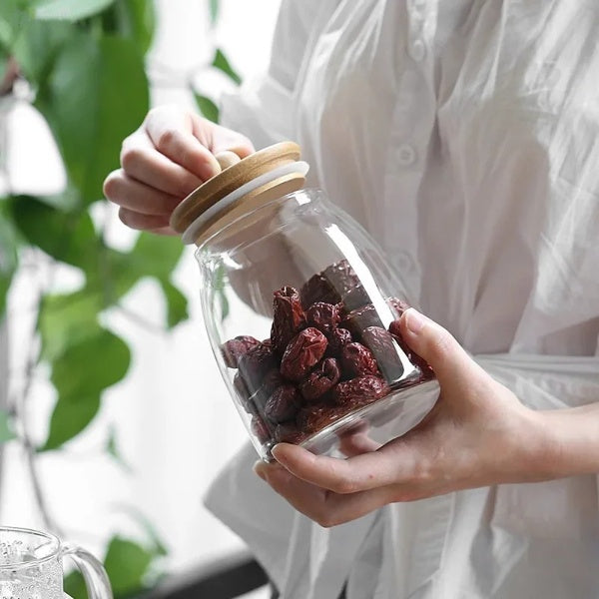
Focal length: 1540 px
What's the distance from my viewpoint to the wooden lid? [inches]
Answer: 29.6
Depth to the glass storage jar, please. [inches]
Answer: 29.6
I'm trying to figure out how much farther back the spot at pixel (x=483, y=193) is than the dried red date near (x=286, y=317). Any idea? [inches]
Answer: 6.7
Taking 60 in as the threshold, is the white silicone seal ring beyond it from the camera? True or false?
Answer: false
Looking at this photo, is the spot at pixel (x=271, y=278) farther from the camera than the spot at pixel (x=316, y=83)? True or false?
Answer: false
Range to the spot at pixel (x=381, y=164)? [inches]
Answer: 38.2
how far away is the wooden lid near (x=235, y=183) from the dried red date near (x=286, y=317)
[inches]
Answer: 2.8
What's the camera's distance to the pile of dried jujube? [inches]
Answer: 28.7
